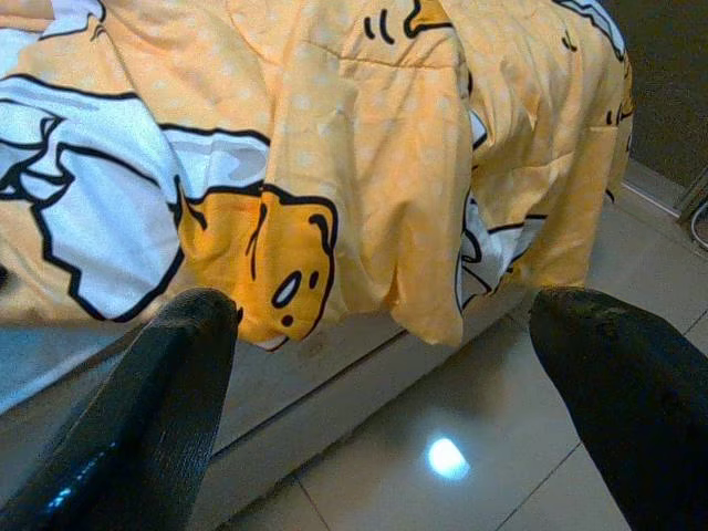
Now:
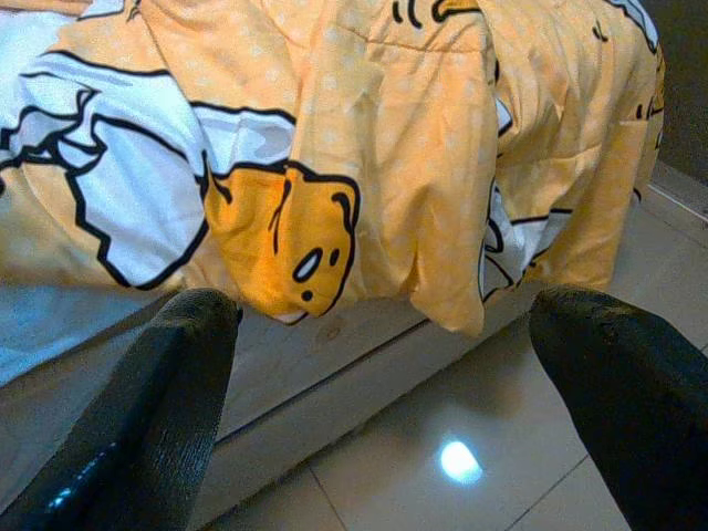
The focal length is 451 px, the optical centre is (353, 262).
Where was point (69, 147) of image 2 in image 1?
[33, 179]
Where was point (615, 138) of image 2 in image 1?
[587, 144]
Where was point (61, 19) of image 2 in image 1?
[22, 38]
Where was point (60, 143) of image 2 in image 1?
[23, 175]
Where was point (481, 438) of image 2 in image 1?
[467, 440]
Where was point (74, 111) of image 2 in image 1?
[38, 140]
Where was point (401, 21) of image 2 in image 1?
[373, 37]
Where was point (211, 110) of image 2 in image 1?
[183, 132]
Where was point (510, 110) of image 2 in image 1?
[484, 122]
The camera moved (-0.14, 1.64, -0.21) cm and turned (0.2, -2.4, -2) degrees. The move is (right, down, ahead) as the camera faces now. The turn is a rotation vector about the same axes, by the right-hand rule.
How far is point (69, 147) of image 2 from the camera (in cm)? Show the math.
Same point in image 1: (33, 179)
Lens distortion: small
With the camera's turn undone = (33, 179) rotated by (-0.2, 2.4, 2) degrees = (64, 172)
Disparity in y = 172 - 147 = 25 px
Pixels from centre = 172 - 262 = -90 px
Depth = (focal length · move down - pixels from centre · move ahead) / disparity = (451 · 1.64 - (-90) · (-0.21)) / 25 = (739.64 - 18.9) / 25 = 720.74 / 25 = 28.8 cm
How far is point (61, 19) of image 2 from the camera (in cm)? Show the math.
Same point in image 1: (22, 38)
Lens distortion: small
With the camera's turn undone = (22, 38) rotated by (-0.2, 2.4, 2) degrees = (58, 36)
Disparity in y = 36 - 19 = 17 px
Pixels from centre = 36 - 262 = -226 px
Depth = (focal length · move down - pixels from centre · move ahead) / disparity = (451 · 1.64 - (-226) · (-0.21)) / 17 = (739.64 - 47.46) / 17 = 692.18 / 17 = 40.7 cm
